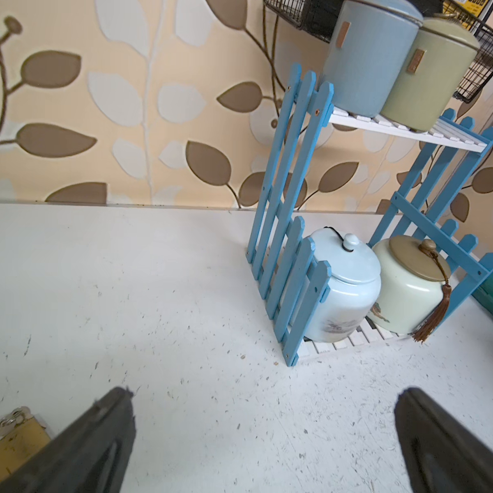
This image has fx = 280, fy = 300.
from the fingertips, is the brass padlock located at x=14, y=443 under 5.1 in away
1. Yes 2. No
2
